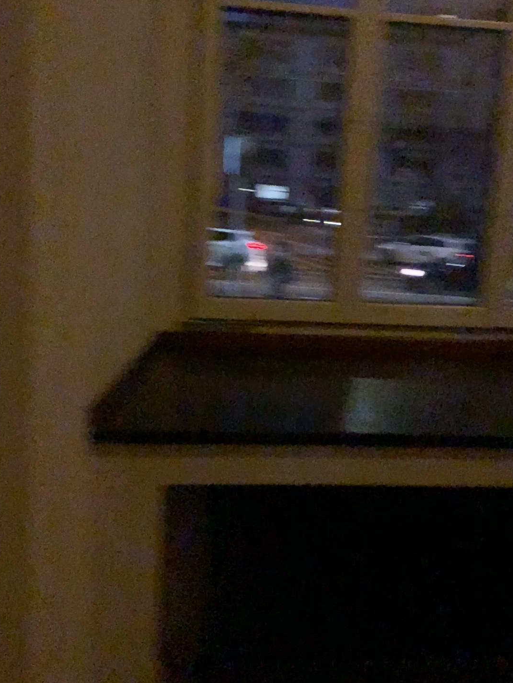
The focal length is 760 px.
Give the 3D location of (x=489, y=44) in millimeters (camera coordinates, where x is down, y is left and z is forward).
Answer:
(-1028, -803, 2632)

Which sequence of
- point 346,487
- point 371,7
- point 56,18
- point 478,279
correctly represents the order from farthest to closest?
point 478,279
point 371,7
point 346,487
point 56,18

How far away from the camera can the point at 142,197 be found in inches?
96.3

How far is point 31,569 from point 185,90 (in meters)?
1.68

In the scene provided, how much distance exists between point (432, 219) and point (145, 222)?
1025 millimetres

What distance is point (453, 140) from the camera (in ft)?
8.84

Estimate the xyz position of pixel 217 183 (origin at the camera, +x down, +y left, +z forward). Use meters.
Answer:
(-0.54, 0.13, 2.61)

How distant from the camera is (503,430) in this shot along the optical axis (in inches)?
74.3

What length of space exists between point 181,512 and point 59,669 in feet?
1.63

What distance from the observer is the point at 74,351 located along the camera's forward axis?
64.2 inches

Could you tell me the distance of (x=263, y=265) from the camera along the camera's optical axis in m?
2.67

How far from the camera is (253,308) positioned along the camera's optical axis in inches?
105

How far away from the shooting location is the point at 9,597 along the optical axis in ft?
4.41

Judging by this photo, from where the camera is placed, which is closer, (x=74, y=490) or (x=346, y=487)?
(x=74, y=490)

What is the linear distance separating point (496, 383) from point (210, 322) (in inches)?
39.2

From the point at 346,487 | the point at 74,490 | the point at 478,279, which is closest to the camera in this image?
the point at 74,490

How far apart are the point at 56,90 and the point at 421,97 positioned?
1.69 m

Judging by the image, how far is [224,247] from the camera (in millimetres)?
2646

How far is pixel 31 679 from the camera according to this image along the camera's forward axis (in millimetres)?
1462

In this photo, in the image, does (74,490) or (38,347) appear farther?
(74,490)

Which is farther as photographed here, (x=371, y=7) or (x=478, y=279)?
(x=478, y=279)

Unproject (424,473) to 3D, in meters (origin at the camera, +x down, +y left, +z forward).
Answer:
(0.31, -0.40, 1.81)

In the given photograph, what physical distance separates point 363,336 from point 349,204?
47 centimetres
